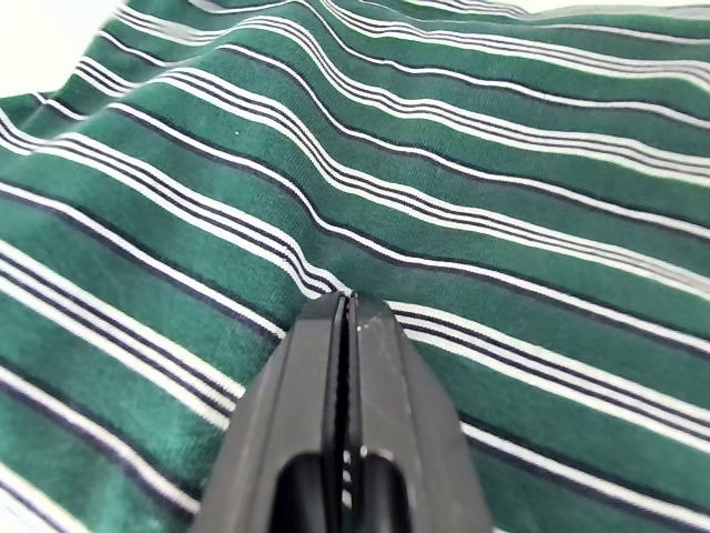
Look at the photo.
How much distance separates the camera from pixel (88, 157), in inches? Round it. 4 inches.
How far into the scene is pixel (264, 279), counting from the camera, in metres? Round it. 0.09 metres.
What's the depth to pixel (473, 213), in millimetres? 112 millimetres.
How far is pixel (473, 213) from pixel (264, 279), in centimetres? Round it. 7 centimetres.
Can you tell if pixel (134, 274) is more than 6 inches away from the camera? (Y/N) N.
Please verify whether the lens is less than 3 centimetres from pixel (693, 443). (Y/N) N.
